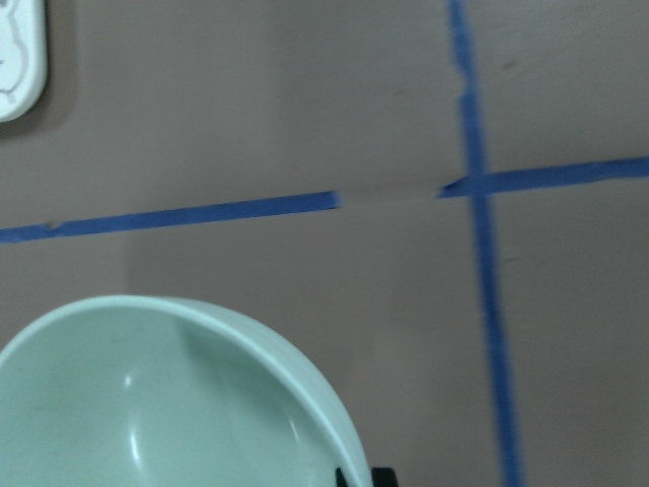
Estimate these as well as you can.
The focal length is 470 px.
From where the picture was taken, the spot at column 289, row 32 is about 26.2cm away.
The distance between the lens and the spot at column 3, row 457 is 16.3cm.
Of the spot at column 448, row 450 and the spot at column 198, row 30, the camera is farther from the spot at column 198, row 30.
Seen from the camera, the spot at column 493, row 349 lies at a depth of 22.7cm.
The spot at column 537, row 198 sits 22.3cm from the camera.
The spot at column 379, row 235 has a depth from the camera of 24.4cm.
